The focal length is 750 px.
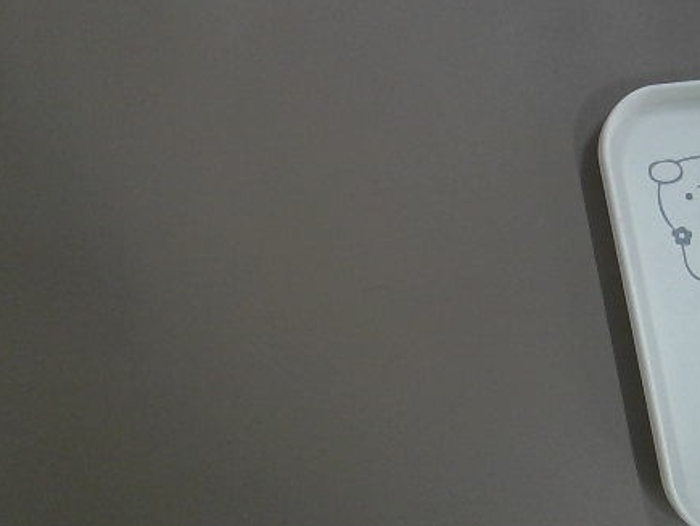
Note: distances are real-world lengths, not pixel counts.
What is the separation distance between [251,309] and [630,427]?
0.185 metres

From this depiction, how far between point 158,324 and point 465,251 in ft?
0.462

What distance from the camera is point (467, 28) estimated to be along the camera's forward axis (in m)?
0.361

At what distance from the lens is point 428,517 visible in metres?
0.333

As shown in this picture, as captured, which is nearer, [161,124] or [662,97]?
[161,124]

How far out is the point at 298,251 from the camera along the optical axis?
339 mm

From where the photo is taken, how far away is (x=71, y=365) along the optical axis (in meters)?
0.323

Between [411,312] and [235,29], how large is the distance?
0.503ft

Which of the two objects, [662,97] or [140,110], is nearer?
[140,110]

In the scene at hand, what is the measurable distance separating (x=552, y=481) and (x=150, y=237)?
0.694 feet

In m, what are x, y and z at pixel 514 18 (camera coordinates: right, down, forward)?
(0.081, -0.122, 0.364)

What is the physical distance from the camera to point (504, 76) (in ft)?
1.182

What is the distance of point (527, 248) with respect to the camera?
351mm

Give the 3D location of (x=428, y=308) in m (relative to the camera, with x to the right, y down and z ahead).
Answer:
(0.036, 0.021, 0.343)

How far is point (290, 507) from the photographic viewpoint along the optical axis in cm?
32.7

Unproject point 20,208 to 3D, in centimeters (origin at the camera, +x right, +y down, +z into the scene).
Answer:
(-13.9, -2.3, 32.8)

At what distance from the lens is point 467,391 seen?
34.1cm

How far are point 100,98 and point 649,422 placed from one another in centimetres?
29.2

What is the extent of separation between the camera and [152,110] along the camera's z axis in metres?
0.339

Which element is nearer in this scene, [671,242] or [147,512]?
[147,512]

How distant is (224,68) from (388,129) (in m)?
0.080
